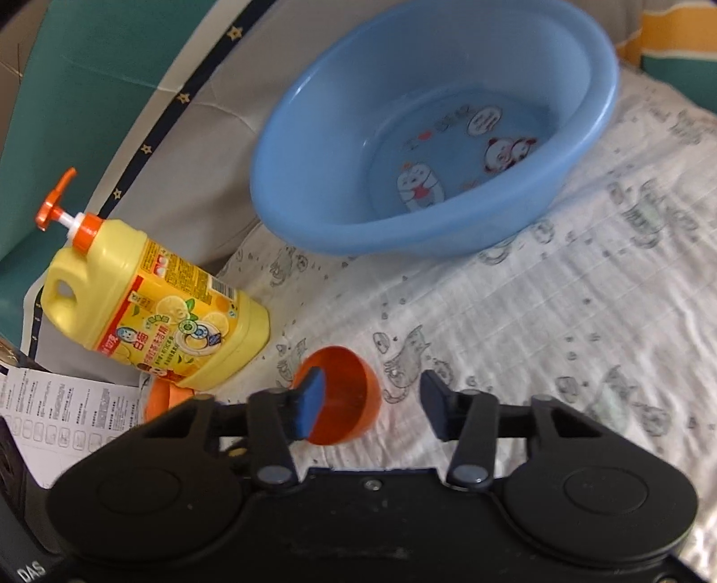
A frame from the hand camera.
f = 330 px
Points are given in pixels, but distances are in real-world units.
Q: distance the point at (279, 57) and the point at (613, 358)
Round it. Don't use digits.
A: Thirty-seven centimetres.
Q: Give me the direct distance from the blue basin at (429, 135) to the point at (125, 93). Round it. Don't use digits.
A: Thirty-two centimetres.
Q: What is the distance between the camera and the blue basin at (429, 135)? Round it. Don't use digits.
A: Twenty-nine centimetres.
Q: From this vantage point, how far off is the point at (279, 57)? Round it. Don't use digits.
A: Twenty-seven centimetres.
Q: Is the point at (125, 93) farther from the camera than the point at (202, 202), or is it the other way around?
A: The point at (202, 202).
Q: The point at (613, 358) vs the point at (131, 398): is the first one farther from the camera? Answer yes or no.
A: No.
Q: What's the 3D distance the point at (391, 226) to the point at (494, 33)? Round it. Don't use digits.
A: Twenty-two centimetres.
